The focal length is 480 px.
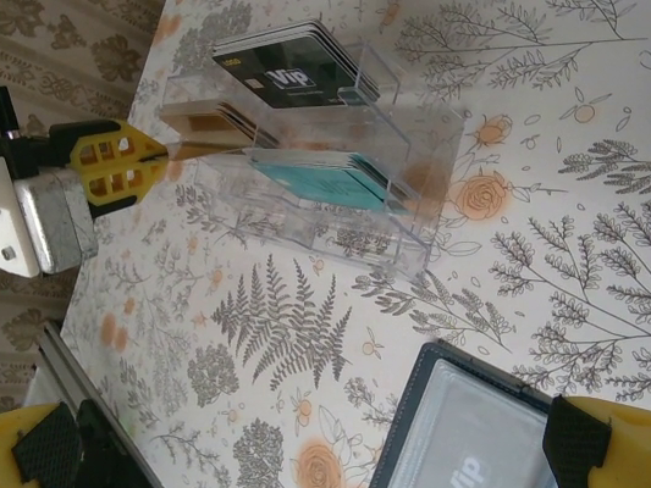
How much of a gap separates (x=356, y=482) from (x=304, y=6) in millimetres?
383

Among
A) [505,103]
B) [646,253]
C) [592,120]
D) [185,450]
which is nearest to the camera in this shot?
[646,253]

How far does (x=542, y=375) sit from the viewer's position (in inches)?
9.16

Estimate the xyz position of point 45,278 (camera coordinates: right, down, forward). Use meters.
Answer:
(-0.417, 0.052, 0.690)

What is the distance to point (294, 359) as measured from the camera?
0.344 m

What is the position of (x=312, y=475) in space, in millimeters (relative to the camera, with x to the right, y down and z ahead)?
(-9, 152, 313)

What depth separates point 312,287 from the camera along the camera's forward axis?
0.347m

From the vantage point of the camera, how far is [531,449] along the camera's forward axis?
0.219 meters

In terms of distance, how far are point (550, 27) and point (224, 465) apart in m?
0.375

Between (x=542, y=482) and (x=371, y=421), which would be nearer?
(x=542, y=482)

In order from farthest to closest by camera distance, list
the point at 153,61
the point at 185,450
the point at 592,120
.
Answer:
the point at 153,61 → the point at 185,450 → the point at 592,120

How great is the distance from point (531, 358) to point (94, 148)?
0.256 m

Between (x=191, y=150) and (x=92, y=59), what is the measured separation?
425 millimetres

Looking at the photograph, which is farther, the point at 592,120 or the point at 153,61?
the point at 153,61

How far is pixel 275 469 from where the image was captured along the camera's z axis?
1.102 ft

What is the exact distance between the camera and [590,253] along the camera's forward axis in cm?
22.9

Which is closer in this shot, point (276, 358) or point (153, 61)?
point (276, 358)

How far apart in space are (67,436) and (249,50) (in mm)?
207

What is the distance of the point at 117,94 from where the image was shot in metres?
0.693

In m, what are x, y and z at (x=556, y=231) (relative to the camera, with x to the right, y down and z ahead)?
(0.115, -0.006, 0.242)

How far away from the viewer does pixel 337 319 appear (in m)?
0.326

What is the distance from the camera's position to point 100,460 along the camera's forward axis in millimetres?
459
